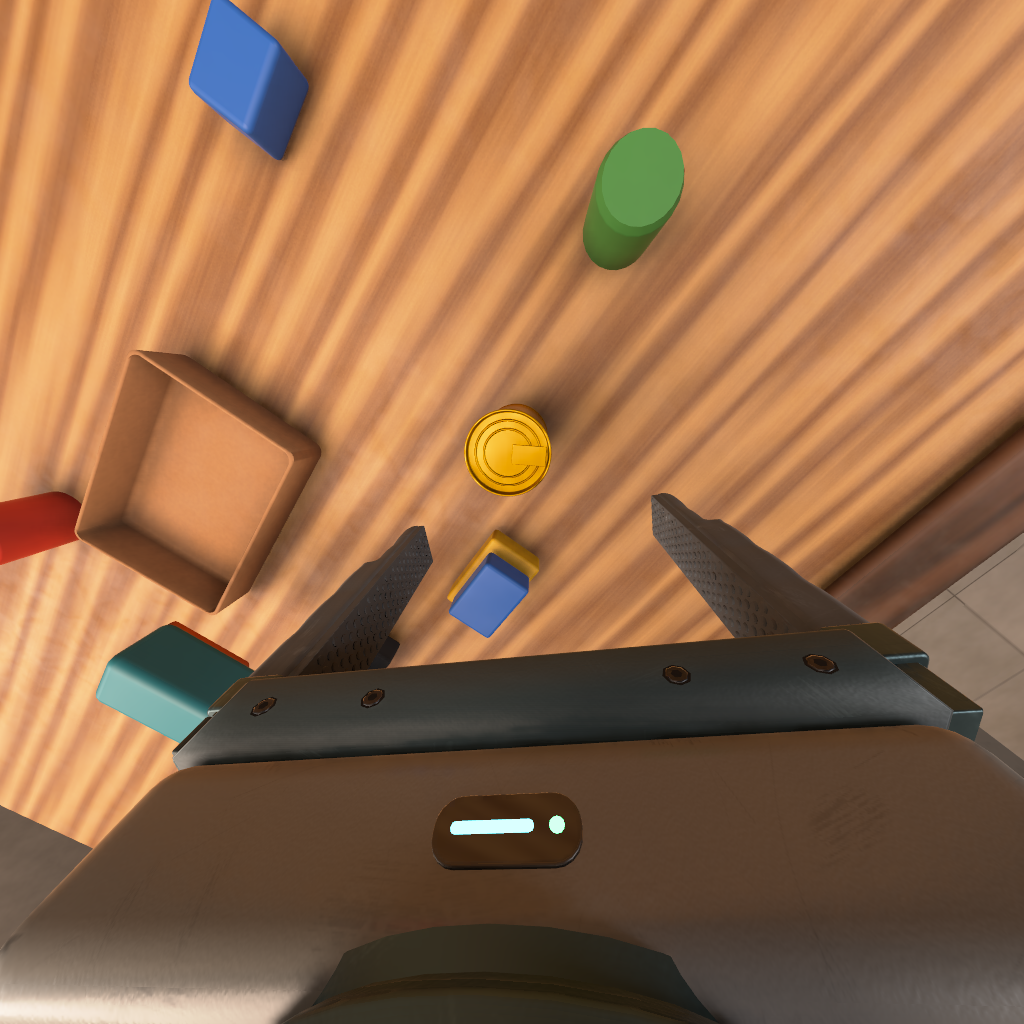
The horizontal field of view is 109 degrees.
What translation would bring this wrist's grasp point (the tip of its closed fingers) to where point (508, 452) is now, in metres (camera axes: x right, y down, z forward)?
(-0.017, -0.053, 0.048)

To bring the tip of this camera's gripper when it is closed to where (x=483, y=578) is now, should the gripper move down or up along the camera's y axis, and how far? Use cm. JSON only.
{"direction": "down", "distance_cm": 5.2}

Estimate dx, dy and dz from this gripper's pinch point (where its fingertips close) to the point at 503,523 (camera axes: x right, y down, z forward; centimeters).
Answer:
(-2.3, 0.2, 17.9)

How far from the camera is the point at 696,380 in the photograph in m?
0.329

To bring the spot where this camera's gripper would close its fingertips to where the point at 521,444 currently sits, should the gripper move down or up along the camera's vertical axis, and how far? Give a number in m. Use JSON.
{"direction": "up", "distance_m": 0.058}

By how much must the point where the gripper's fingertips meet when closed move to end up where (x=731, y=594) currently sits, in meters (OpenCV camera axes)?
(0.057, 0.016, -0.090)

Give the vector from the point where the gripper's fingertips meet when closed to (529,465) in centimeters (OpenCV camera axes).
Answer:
(-0.2, -4.3, 4.8)

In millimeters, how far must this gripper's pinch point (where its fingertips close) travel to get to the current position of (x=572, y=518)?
178

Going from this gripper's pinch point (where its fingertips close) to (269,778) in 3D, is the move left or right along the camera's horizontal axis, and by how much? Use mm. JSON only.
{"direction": "left", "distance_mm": 53}

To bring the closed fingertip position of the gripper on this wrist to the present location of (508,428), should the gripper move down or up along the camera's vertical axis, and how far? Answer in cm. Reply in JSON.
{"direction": "up", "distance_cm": 6.8}

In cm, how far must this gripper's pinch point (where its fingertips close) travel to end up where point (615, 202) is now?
21.5

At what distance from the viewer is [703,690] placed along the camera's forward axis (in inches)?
2.41

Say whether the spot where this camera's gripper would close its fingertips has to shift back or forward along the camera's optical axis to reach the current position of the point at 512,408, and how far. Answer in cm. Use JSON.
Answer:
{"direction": "forward", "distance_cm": 5.6}

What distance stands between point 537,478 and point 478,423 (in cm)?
5.7

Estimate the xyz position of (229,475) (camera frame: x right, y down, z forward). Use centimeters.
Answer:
(-30.3, -3.9, 38.6)

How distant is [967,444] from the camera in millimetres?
330

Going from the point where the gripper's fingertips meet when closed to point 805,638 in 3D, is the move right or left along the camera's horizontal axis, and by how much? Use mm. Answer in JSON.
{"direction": "right", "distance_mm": 42}

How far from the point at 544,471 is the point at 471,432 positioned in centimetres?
5.8

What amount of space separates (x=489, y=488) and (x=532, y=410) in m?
0.102

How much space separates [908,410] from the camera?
0.325m
